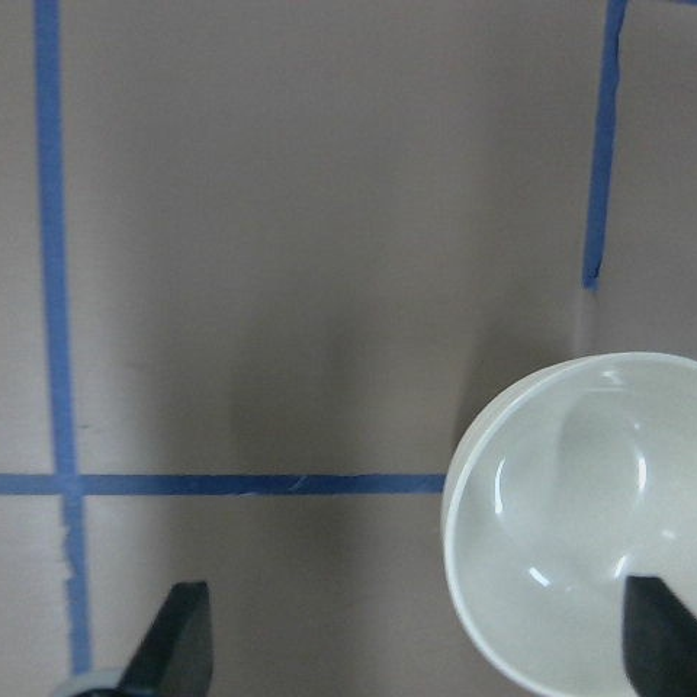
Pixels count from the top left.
Compared with the jaws, is the bowl at (612, 465) on the left or the right? Tell me briefly.

Easy: right.

the depth at the bowl at (612, 465), in mm? Tell me briefly.

Maybe 333 millimeters.

